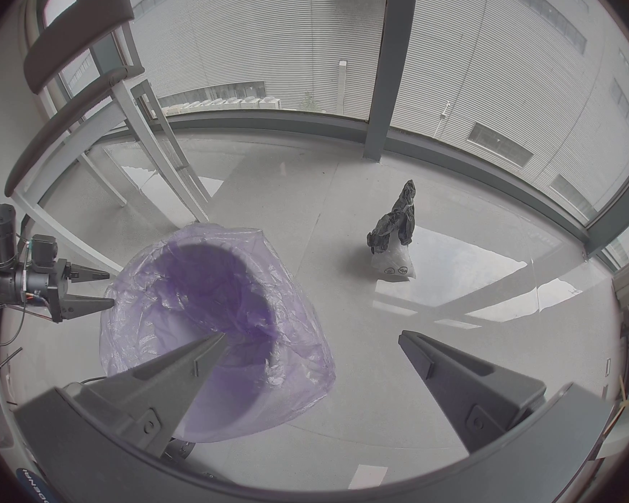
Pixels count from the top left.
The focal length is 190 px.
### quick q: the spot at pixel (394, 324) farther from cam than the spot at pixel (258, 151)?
no

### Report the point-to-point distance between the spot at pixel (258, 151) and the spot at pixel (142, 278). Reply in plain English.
Estimated: 62.4 cm.

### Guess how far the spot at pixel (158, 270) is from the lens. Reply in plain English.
The depth is 21.4 cm.

